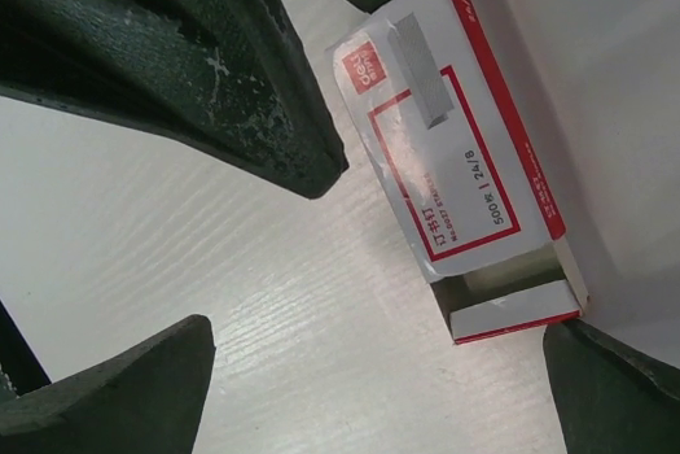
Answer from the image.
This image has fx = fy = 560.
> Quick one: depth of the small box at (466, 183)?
About 13.7 cm.
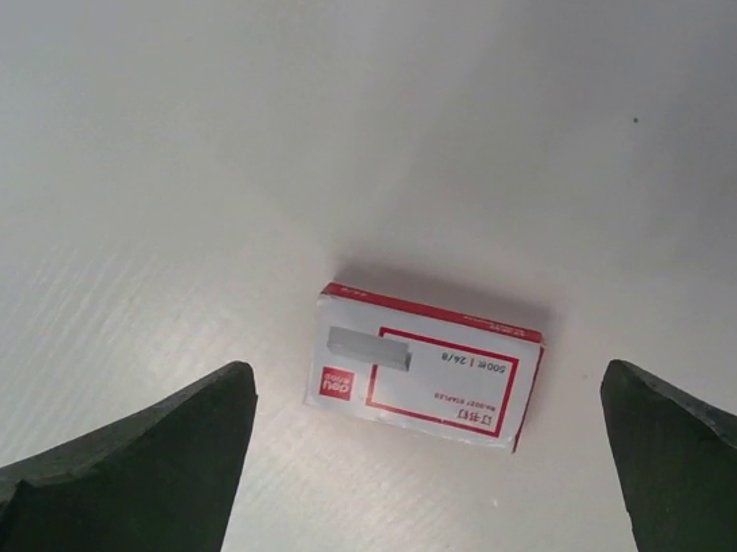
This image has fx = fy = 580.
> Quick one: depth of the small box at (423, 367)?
About 18.0 cm.
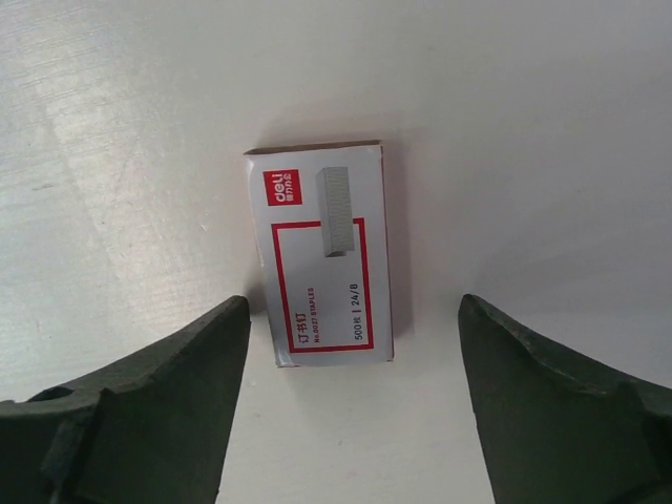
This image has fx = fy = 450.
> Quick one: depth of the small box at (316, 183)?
About 12.5 cm.
